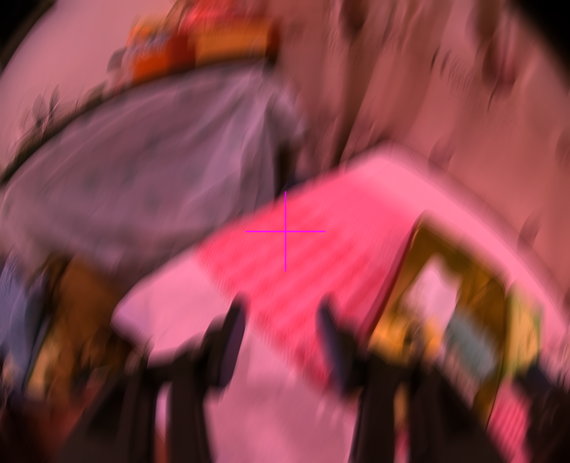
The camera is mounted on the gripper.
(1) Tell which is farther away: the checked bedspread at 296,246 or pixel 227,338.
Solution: The checked bedspread at 296,246.
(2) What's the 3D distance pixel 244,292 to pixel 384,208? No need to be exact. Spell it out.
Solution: Ten inches.
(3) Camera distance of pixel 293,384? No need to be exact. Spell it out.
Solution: Seven inches.
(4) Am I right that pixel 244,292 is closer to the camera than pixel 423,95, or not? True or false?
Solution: True.
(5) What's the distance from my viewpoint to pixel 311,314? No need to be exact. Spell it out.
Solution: Eight inches.
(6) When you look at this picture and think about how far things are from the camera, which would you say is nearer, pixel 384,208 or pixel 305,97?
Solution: Pixel 384,208.
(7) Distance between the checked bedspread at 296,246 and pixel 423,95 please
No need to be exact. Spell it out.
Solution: Eighteen inches.
